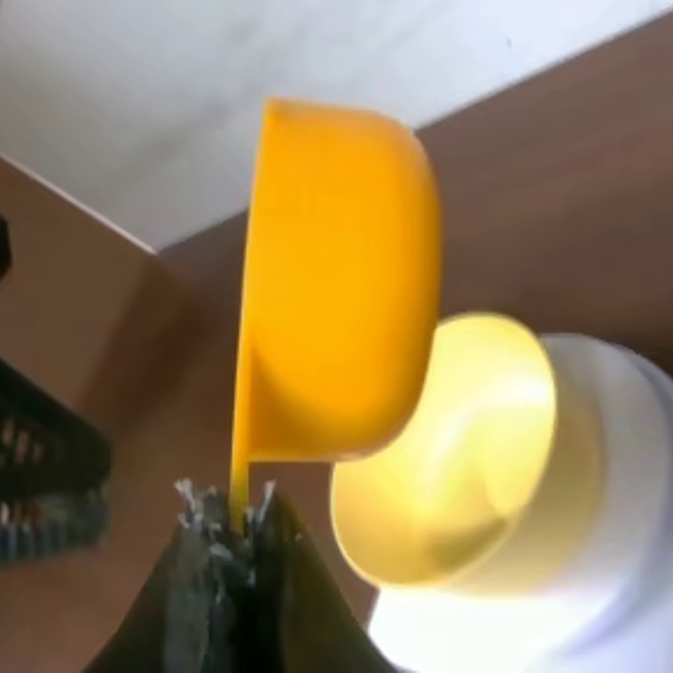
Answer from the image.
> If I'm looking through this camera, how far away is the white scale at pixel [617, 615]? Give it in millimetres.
270 mm
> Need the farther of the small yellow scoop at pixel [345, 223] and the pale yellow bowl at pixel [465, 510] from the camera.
The pale yellow bowl
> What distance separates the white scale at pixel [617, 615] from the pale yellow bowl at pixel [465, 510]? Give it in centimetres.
7.7 cm
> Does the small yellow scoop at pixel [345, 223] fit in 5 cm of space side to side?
Yes
